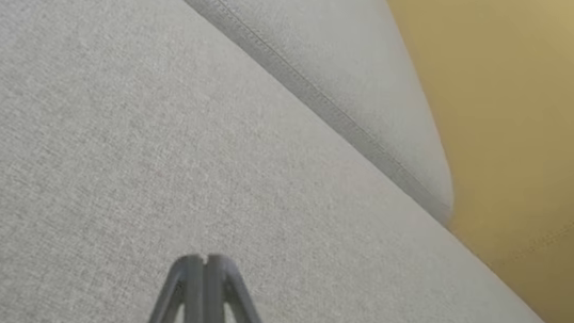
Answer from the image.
> is the point at (140, 286) closer than 50 cm to the camera
Yes or no?
Yes.
> is the point at (210, 30) closer than 20 cm to the camera
Yes or no?
No.
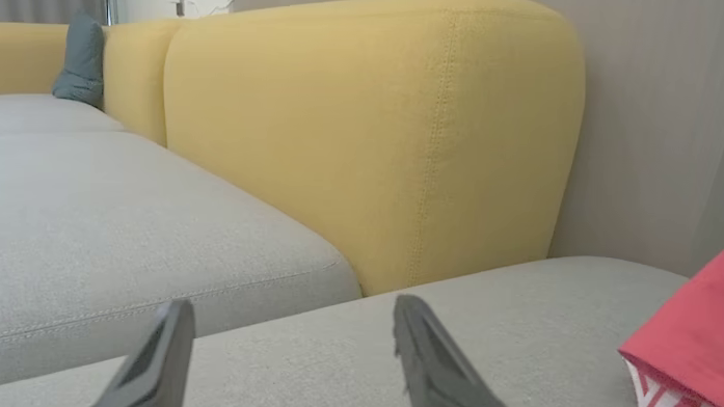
> is the yellow backrest at (374, 134) closer than 41 cm to the camera
Yes or no?
No.
> is the point at (73, 258) closer than 30 cm to the camera
Yes or no?
No.
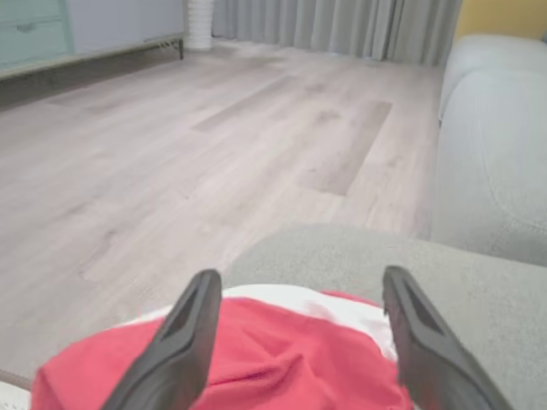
> is the point at (297, 97) closer than 100 cm to the camera
Yes or no?
No.
> is the point at (407, 10) closer than 210 cm to the camera
Yes or no?
No.
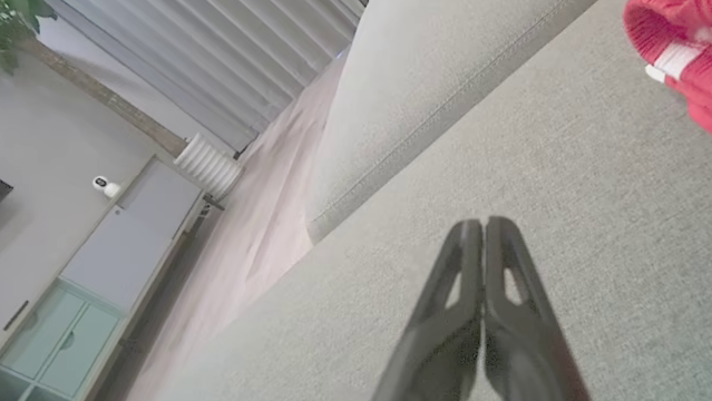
> is the point at (315, 103) closer than 220 cm to the camera
Yes or no?
No.
> is the low cabinet at (41, 359) closer than 100 cm to the camera
Yes or no?
No.
